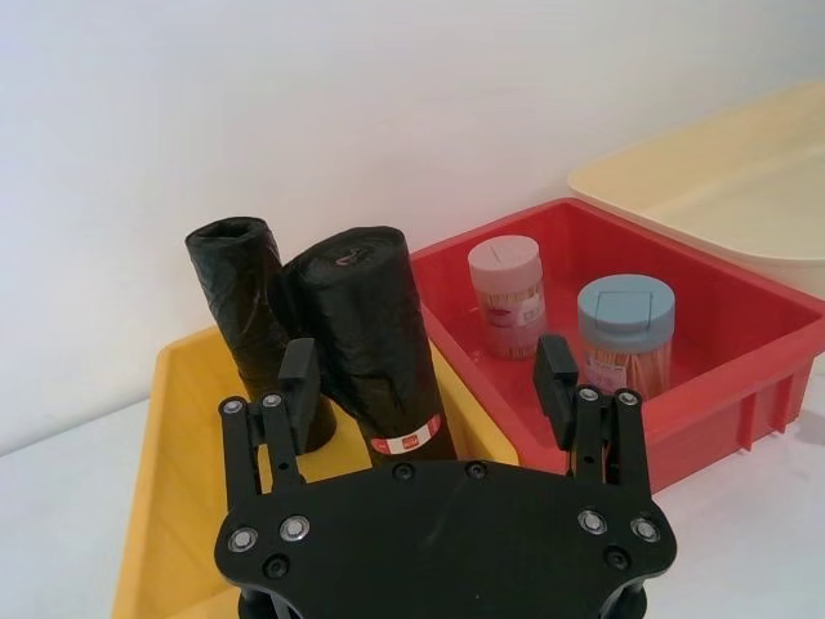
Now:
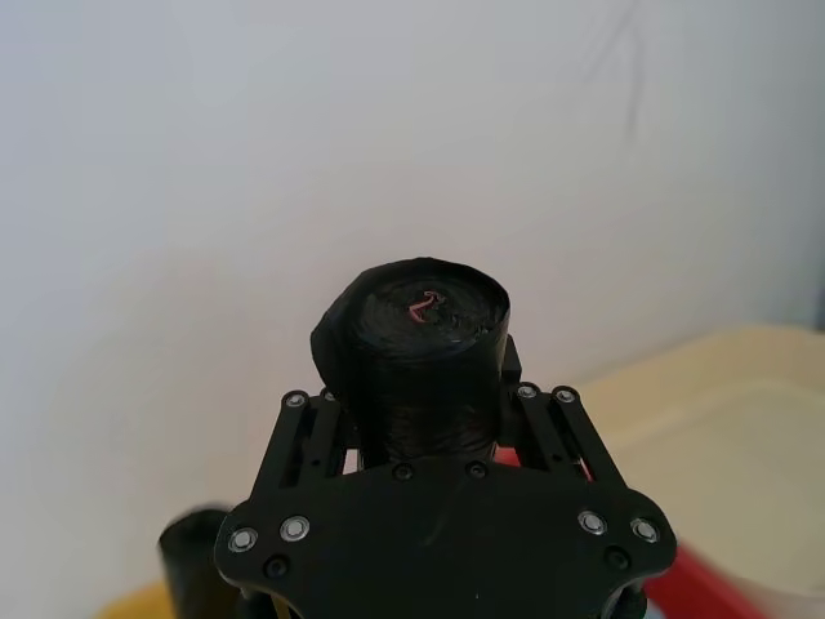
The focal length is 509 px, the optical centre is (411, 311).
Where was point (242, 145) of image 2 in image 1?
out of view
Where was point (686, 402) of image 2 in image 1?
[730, 175]
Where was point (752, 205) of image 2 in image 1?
out of view
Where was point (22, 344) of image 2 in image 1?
[53, 97]
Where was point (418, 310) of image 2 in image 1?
moved
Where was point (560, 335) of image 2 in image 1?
[586, 102]
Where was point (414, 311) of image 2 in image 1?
moved
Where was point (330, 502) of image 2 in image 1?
on the gripper
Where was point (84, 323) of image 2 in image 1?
[103, 76]
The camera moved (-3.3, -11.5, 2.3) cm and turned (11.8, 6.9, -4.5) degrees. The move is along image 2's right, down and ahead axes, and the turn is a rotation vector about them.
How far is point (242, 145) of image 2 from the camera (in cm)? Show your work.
Same point in image 1: out of view, so can't triangulate
Estimated depth ~ 33.9 cm
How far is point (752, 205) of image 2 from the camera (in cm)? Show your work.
Same point in image 1: out of view, so can't triangulate
Estimated depth ~ 58.9 cm
